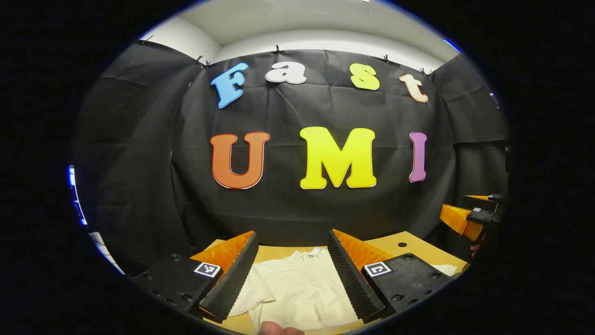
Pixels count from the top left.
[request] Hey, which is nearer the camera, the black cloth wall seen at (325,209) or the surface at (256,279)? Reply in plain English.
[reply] the surface at (256,279)
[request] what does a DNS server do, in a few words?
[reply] Translates domain names to IP addresses
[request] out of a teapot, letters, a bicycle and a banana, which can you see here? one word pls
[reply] Letters
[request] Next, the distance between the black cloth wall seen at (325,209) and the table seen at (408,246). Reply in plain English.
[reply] I get 49.9 cm.
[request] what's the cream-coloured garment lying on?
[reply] It's lying on a tan, cardboard-coloured surface.
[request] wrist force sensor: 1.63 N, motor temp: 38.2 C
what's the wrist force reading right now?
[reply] The wrist force sensor reads 1.63 N.
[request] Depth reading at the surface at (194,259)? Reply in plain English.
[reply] Estimated at 6.2 cm.
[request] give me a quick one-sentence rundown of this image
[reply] A fisheye view past black and orange gripper jaws shows a pale garment on a tan surface, with colourful letters spelling "Fast UMI" on a black cloth backdrop.
